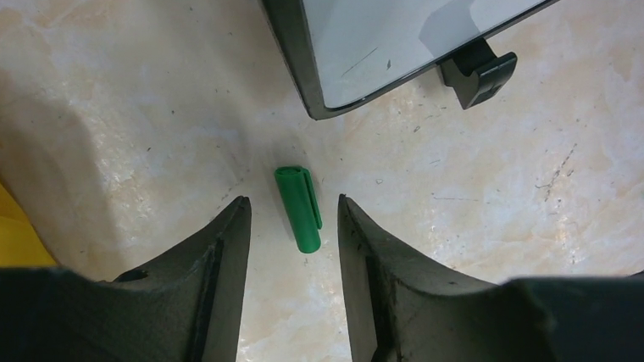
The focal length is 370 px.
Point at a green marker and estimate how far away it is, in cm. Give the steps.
Location: (293, 177)
Endpoints: (286, 213), (317, 203)
Span in the image = sqrt((317 - 286)^2 + (213 - 203)^2) = 33 px
Physical span ≈ 1.4 cm
Depth = focal length * physical span / span in the image = 370 * 1.4 / 33 = 15.7 cm
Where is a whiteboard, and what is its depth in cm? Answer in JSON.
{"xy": [398, 8], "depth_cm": 7.2}
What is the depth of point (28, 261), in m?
0.12
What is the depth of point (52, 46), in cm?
12.7
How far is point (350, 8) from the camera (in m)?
0.06
